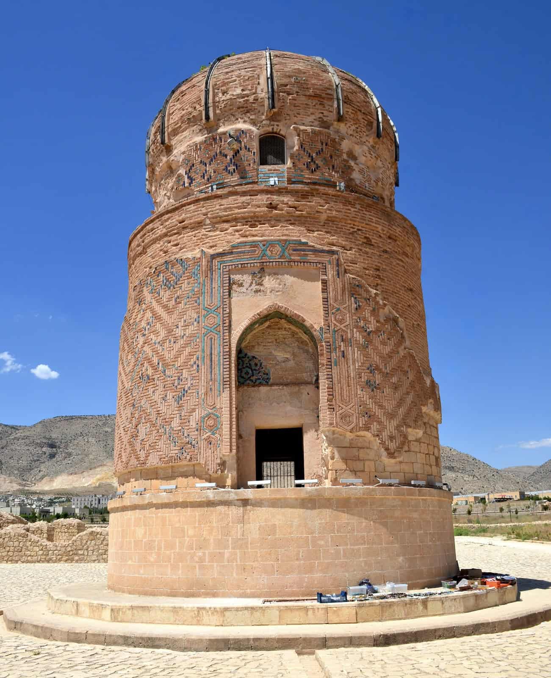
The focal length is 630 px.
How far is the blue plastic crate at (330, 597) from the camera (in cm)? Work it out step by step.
Endpoints: (316, 598), (347, 596)
Actual size: about 35.3 cm
Size in the image = sqrt((347 - 316)^2 + (598 - 596)^2) = 31 px
Depth = focal length * actual size / size in the image = 630 * 35.3 / 31 = 717.4 cm
